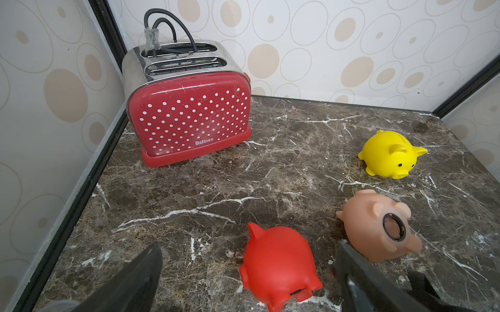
What's the 3D distance the peach-pink plastic piggy bank @ (374, 217) to the yellow plastic piggy bank @ (389, 155)?
A) 5.7 cm
B) 19.6 cm
C) 10.6 cm
Answer:
B)
Edge to edge, how wide is the red polka-dot toaster @ (188, 90)?
A) 23.4 cm
B) 70.5 cm
C) 40.6 cm
Answer:
A)
Estimate how far from the lens the red polka-dot toaster @ (188, 90) is.
A) 61.3 cm
B) 31.2 cm
Answer:
B)
